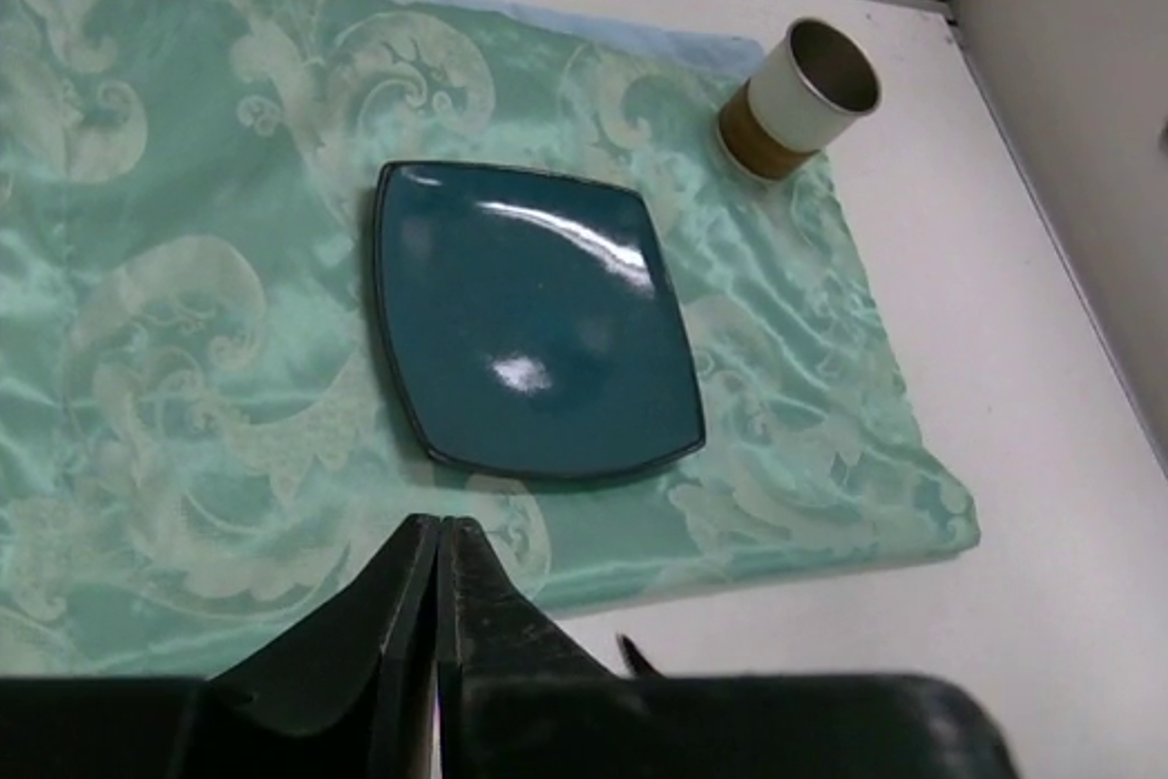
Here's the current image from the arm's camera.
Given a 40 mm finger opening, is the paper cup @ (814, 83) too wide?
(a) No (b) Yes
=> b
What is the camera-frame offset (left/right, up/down, forward/back) of the cloth @ (204, 458) relative to the paper cup @ (814, 83)?
(a) 352 mm right / 251 mm up / 208 mm back (b) 352 mm left / 251 mm down / 208 mm back (c) 352 mm left / 251 mm up / 208 mm back (d) 352 mm right / 251 mm down / 208 mm back
=> b
